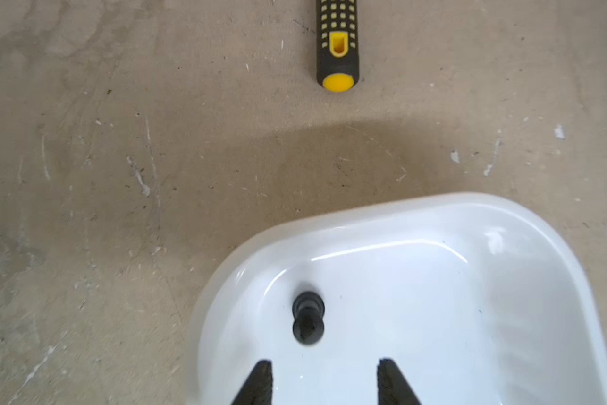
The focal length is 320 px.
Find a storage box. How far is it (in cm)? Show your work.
Pixel: (442, 204)
Edges: (187, 340), (604, 340)
Span in the image = 604 - 187 = 417 px
Real span ≈ 16.3 cm
Depth = focal length × real span / span in the image = 320 × 16.3 / 417 = 12.5 cm
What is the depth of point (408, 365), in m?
0.18
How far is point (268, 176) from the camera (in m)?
0.20
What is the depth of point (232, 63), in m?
0.20
